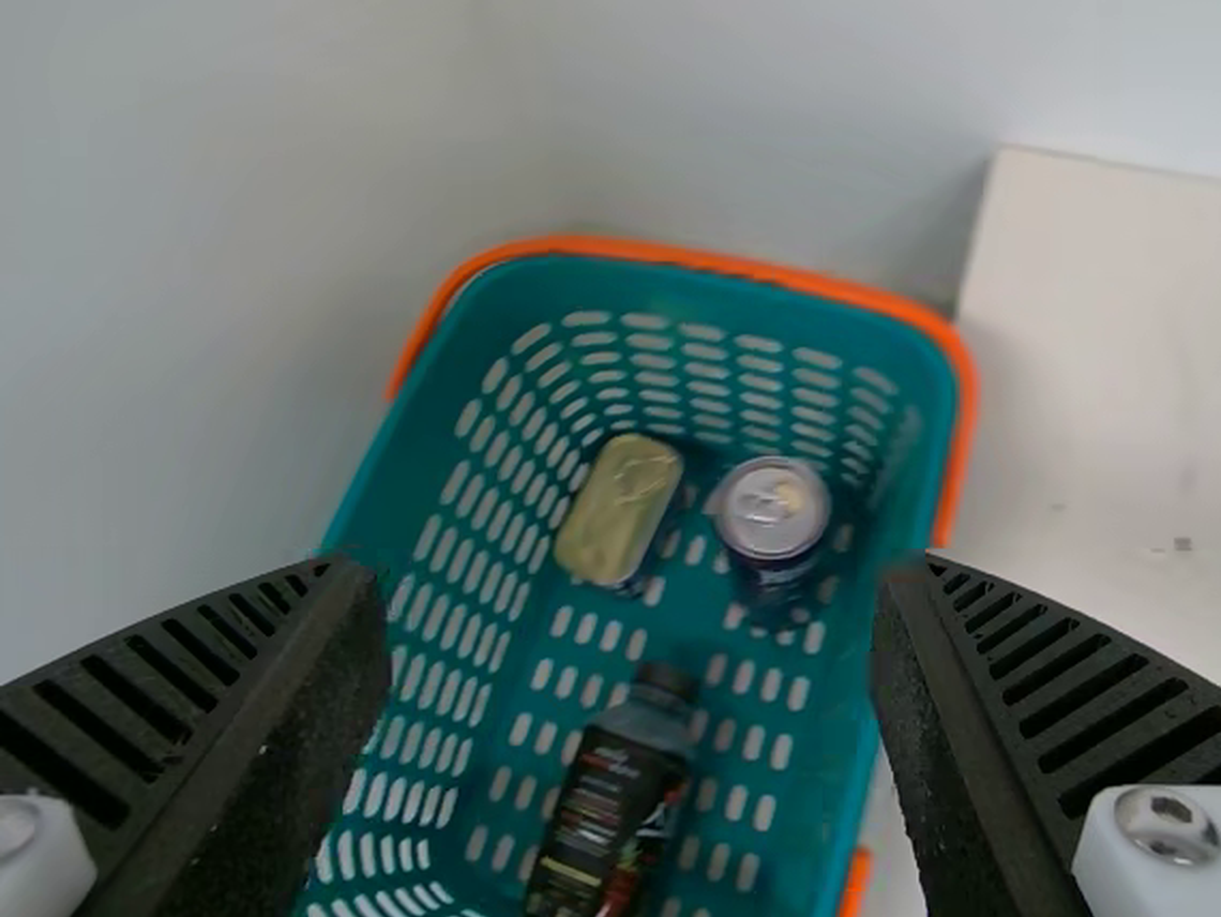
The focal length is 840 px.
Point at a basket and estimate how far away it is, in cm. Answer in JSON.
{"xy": [455, 622], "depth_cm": 47.8}
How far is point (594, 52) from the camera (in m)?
0.520
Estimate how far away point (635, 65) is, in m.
0.519
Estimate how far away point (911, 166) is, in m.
0.522
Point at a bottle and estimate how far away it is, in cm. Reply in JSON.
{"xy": [615, 815], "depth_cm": 44.5}
